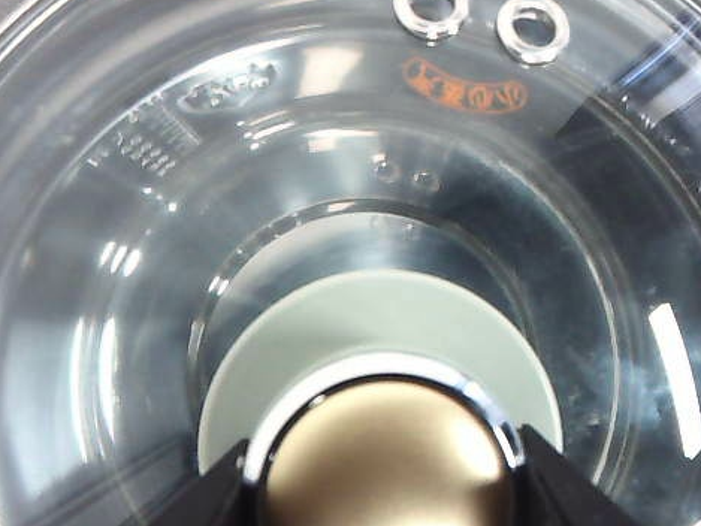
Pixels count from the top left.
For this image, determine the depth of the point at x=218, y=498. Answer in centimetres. I'd say 9.9 centimetres.
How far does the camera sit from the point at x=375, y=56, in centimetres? The point at x=375, y=56 sits about 19.6 centimetres away.
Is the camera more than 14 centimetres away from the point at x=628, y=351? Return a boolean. True
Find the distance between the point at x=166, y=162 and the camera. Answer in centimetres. It's about 22.3 centimetres away.
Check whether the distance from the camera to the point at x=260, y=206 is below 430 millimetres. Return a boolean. True
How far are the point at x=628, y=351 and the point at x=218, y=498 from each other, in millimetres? roughly 195 millimetres
